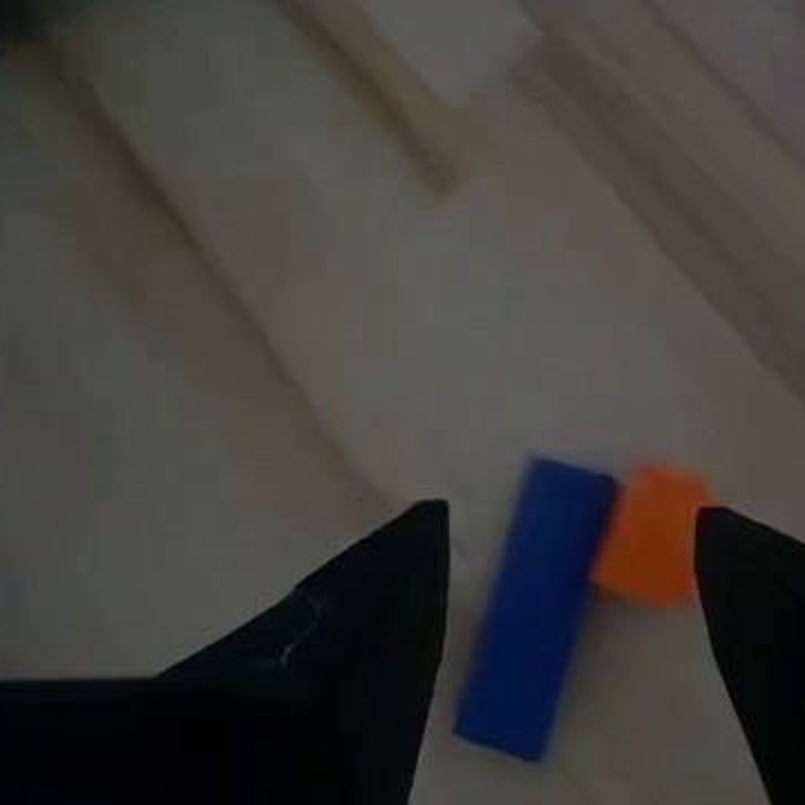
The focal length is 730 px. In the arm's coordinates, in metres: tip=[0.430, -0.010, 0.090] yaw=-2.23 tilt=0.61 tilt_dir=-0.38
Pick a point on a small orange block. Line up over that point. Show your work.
Small orange block: pixel (651, 537)
Where the gripper would land: (609, 547)
Error right in the image ≈ 0.010 m
Error up in the image ≈ 0.003 m
Image right, in the arm's axes = (cos(yaw), sin(yaw)) = (cos(-2.23), sin(-2.23)) = (-0.612, -0.790)
Image up, in the arm's axes = (-sin(yaw), cos(yaw)) = (0.790, -0.612)
Move = error right × image right + error up × image up = 0.010 × (-0.612, -0.790) + 0.003 × (0.790, -0.612) = (-0.004, -0.010) m
New position = tip + move = (0.430, -0.010) + (-0.004, -0.010) = (0.426, -0.020) m
Length of the move = √((-0.004)² + (-0.010)²) = 0.011 m
Lined up already (within 0.02 m)? 0.011 < 0.02, so yes
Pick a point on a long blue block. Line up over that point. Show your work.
Long blue block: pixel (533, 604)
Where the gripper would land: (609, 547)
Error right in the image ≈ -0.020 m
Error up in the image ≈ -0.013 m
Image right, in the arm's axes = (cos(yaw), sin(yaw)) = (cos(-2.23), sin(-2.23)) = (-0.612, -0.790)
Image up, in the arm's axes = (-sin(yaw), cos(yaw)) = (0.790, -0.612)
Move = error right × image right + error up × image up = -0.020 × (-0.612, -0.790) + (-0.013) × (0.790, -0.612) = (0.002, 0.024) m
New position = tip + move = (0.430, -0.010) + (0.002, 0.024) = (0.432, 0.014) m
Length of the move = √(0.002² + 0.024²) = 0.024 m
Lined up already (within 0.02 m)? 0.024 ≥ 0.02, so no
